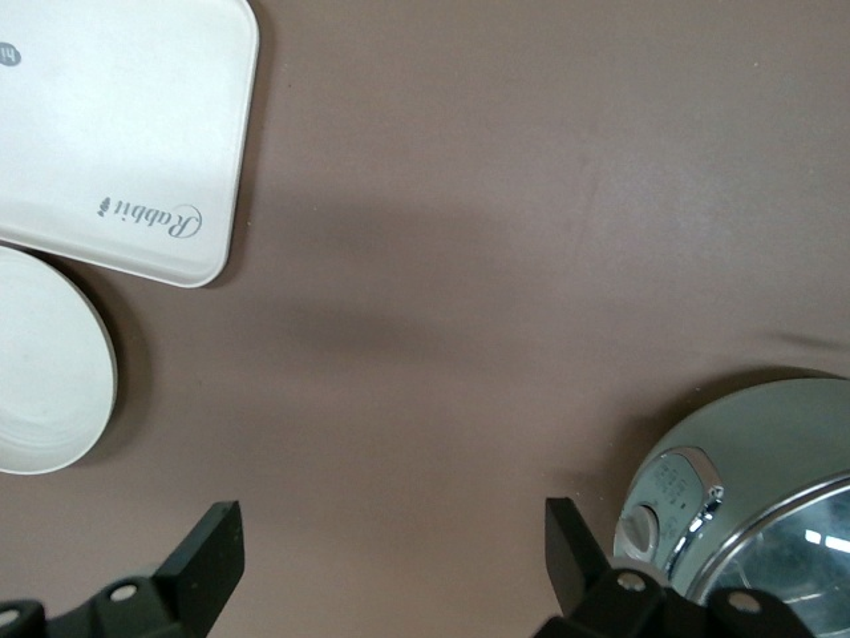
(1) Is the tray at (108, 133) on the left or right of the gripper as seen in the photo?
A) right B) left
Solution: B) left
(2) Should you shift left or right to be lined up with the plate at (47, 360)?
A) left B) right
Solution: A) left
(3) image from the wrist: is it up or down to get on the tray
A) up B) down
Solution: A) up
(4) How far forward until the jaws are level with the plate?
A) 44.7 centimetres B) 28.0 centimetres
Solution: B) 28.0 centimetres
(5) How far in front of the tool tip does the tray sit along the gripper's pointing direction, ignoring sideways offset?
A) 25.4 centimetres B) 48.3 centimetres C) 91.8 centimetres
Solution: A) 25.4 centimetres
